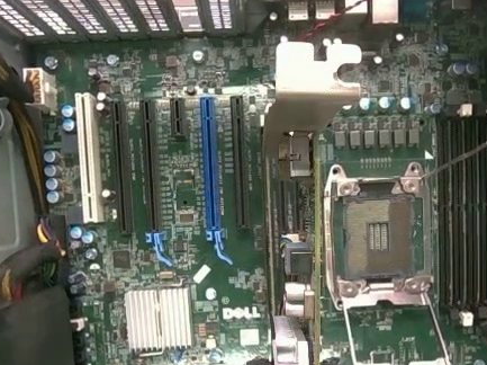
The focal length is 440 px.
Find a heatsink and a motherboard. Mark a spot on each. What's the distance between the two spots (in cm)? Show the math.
Heatsink: at (159, 314), depth ≈ 30.8 cm
Motherboard: at (155, 170), depth ≈ 30.4 cm
Difference in the image plane ≈ 10.0 cm
Depth difference = 30.8 − 30.4 = 0.4 cm
Total distance = √(difference in the image plane² + depth difference²) = √(10.0² + 0.4²) = 10.0 cm
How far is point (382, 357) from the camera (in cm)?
32.3
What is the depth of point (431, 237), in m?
0.32
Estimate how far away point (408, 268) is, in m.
0.32
